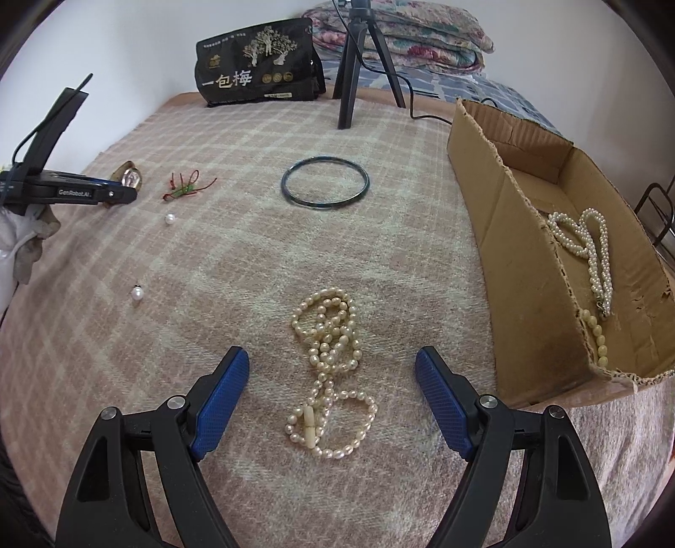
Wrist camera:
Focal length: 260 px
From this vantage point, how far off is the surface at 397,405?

approximately 10.2 cm

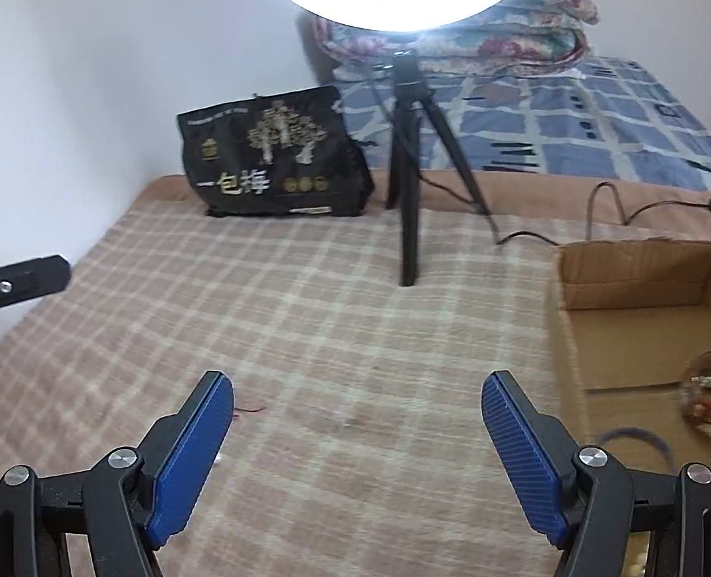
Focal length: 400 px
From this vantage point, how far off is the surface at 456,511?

approximately 19.9 cm

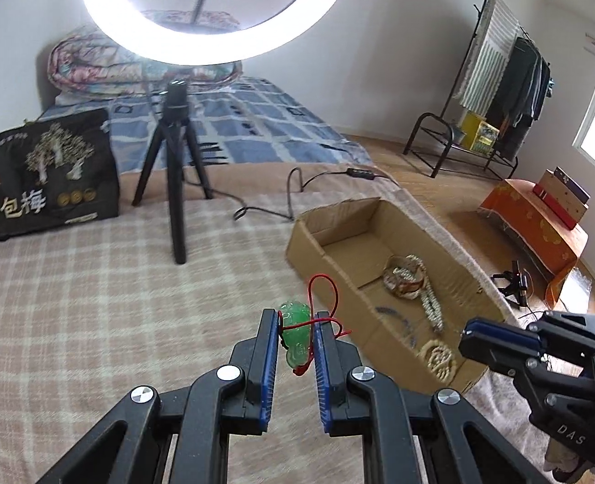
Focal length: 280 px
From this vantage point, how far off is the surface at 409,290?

approximately 32.7 cm

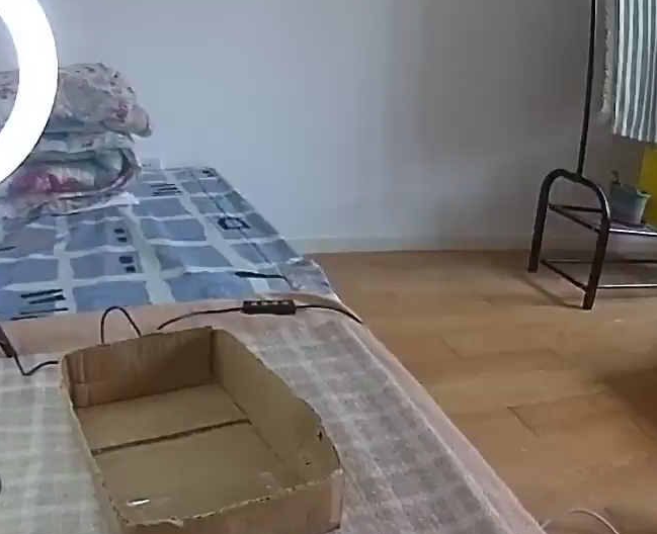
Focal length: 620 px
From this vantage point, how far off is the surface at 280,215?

approximately 200.4 cm

